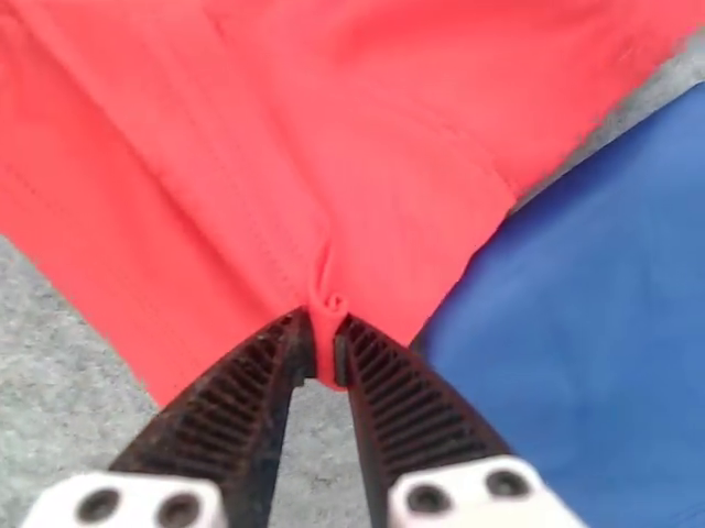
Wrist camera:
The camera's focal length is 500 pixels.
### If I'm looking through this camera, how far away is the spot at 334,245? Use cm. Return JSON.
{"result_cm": 15.5}

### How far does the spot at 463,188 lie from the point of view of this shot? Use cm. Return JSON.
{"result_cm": 15.8}

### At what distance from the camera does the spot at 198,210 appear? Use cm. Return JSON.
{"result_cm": 14.7}

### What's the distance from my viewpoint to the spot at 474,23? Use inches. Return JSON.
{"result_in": 6.1}

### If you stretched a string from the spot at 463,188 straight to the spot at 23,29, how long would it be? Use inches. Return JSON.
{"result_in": 5.2}

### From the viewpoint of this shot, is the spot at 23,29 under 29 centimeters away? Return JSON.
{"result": true}

